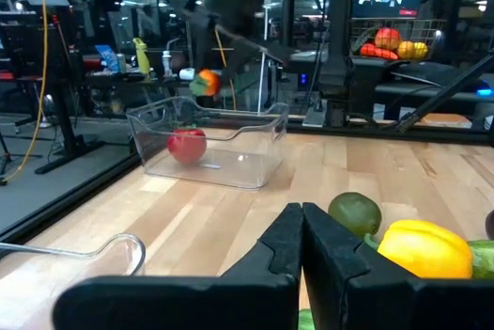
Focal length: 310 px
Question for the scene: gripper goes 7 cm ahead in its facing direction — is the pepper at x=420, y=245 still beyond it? Yes.
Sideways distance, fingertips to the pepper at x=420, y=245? Right 11.5 cm.
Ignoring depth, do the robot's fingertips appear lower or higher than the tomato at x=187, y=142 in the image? Lower.
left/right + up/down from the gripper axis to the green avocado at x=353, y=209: Right 8.4 cm, down 11.9 cm.
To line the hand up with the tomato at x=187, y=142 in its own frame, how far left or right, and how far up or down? Left 15.0 cm, down 7.8 cm.
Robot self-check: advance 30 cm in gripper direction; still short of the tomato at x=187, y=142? Yes.
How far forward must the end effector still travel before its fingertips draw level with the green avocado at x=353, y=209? 22.8 cm.
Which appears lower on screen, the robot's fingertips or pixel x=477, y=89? The robot's fingertips.
